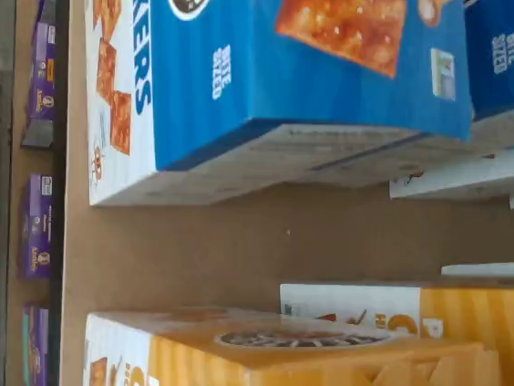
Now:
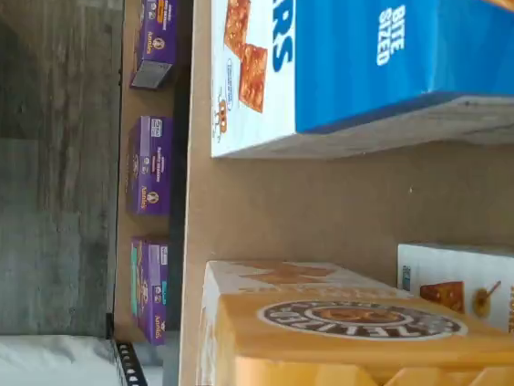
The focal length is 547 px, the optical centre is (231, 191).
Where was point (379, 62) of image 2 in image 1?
[214, 97]
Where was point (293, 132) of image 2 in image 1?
[155, 170]
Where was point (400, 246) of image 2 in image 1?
[282, 286]
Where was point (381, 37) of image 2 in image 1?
[215, 75]
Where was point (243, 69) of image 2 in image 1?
[113, 115]
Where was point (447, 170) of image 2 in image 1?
[321, 211]
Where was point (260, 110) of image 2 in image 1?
[127, 153]
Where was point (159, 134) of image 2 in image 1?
[50, 192]
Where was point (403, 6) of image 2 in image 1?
[228, 45]
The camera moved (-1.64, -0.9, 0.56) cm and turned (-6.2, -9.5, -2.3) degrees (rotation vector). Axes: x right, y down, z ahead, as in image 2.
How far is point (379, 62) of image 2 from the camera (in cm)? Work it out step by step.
Match in image 1: (214, 97)
Lens distortion: small
Without the rotation = (214, 97) rotated by (6.2, 9.5, 2.3) degrees = (311, 35)
Parallax in x = 311 - 379 = -68 px
Pixels from centre = 311 - 231 = 80 px
Depth = (focal length * move right - pixels from centre * move ahead) / parallax = (547 * (-1.64) - 80 * 0.56) / (-68) = (-897.08 - 44.8) / (-68) = -941.88 / (-68) = 13.9 cm
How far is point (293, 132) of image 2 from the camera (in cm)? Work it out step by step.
Match in image 1: (155, 170)
Lens distortion: small
Without the rotation = (155, 170) rotated by (6.2, 9.5, 2.3) degrees = (248, 109)
Parallax in x = 248 - 293 = -45 px
Pixels from centre = 248 - 231 = 17 px
Depth = (focal length * move right - pixels from centre * move ahead) / parallax = (547 * (-1.64) - 17 * 0.56) / (-45) = (-897.08 - 9.52) / (-45) = -906.6 / (-45) = 20.1 cm
